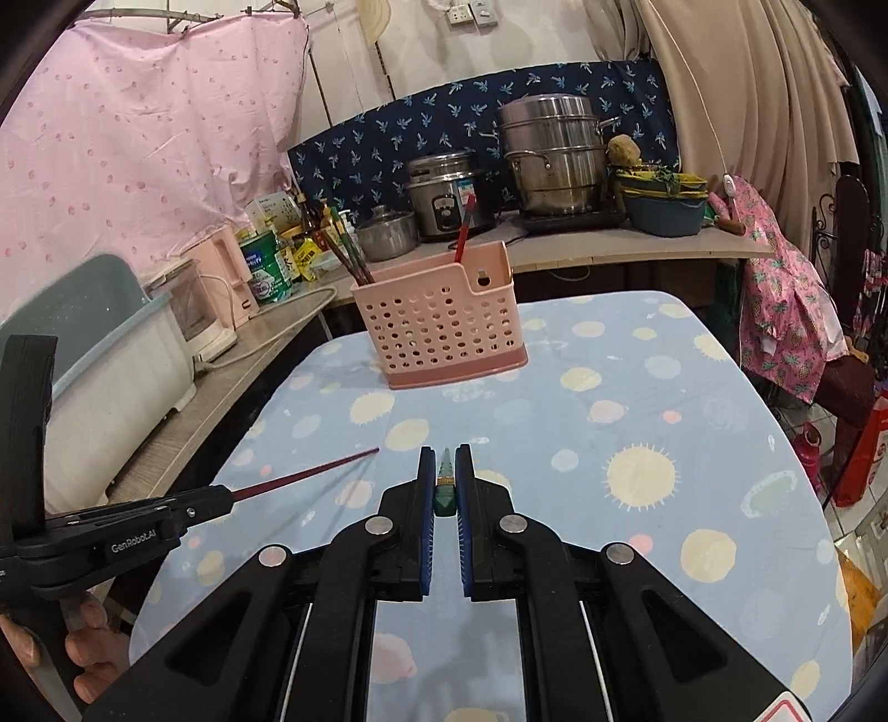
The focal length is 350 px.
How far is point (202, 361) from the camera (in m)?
0.54
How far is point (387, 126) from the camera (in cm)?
99.3
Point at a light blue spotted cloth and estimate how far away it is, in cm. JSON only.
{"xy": [630, 430], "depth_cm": 28.9}
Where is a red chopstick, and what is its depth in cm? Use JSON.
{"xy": [470, 204], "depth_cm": 38.0}
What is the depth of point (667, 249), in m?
0.58
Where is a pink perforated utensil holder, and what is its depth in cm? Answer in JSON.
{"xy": [442, 322], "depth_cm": 39.5}
